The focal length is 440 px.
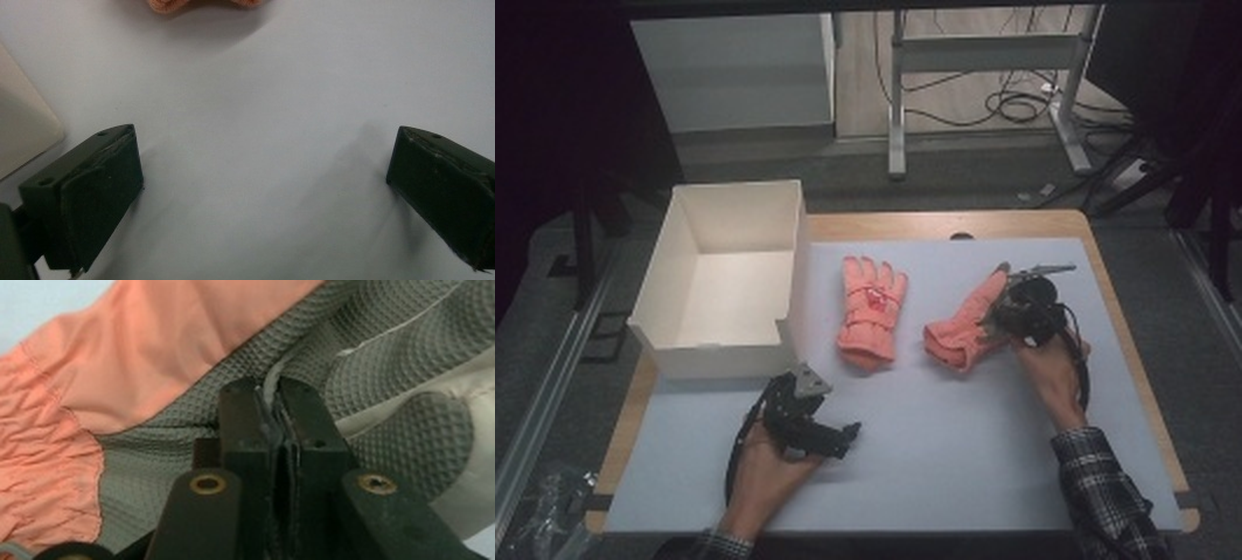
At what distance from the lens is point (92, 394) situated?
120 millimetres

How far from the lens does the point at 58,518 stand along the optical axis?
11.3 cm

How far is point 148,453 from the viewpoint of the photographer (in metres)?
0.120

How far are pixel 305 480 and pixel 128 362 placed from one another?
0.064m

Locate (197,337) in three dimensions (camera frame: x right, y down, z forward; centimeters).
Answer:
(-1.3, -2.1, 10.9)

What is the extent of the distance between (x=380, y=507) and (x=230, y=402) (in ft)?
0.130

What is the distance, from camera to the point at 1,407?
12.6 centimetres

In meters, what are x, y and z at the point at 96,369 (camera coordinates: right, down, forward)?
(-0.043, -0.015, 0.121)

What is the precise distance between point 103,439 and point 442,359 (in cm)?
8.9

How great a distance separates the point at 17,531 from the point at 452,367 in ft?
0.355

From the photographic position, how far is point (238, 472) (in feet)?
0.255

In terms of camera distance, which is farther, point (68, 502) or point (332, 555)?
point (68, 502)

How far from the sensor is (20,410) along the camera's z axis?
0.412ft

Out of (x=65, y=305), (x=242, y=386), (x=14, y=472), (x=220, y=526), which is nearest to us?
(x=220, y=526)

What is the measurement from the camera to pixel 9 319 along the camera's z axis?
0.534ft

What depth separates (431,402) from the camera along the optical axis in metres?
0.079

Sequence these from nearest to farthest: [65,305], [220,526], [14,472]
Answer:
[220,526], [14,472], [65,305]

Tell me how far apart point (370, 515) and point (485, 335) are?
0.128 feet

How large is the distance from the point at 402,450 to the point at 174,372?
0.195 ft

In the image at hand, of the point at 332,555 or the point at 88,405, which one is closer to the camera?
the point at 332,555

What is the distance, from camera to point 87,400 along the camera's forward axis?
4.76 inches

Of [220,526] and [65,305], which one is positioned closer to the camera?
[220,526]

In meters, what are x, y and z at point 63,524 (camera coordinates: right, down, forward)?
(-0.048, 0.027, 0.112)
